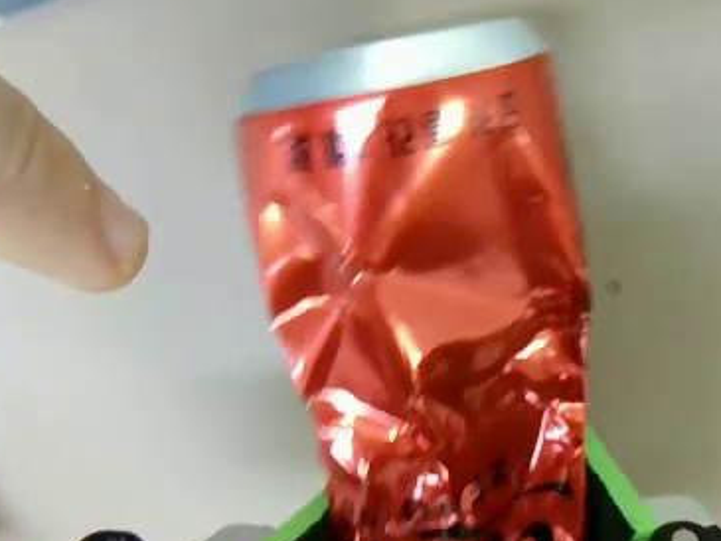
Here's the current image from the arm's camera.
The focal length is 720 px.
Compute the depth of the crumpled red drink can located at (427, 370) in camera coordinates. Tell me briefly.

Approximately 4.2 in.

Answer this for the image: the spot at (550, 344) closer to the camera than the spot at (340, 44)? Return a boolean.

True

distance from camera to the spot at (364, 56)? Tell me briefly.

Close to 4.1 in.

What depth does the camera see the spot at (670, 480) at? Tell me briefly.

Somewhere near 6.2 in.

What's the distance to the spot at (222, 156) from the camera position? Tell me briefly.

6.6 in from the camera.

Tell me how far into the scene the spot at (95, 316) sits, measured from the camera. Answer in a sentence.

That's 7.4 in.

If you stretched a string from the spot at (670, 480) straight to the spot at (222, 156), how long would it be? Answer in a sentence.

I'd say 5.2 in.

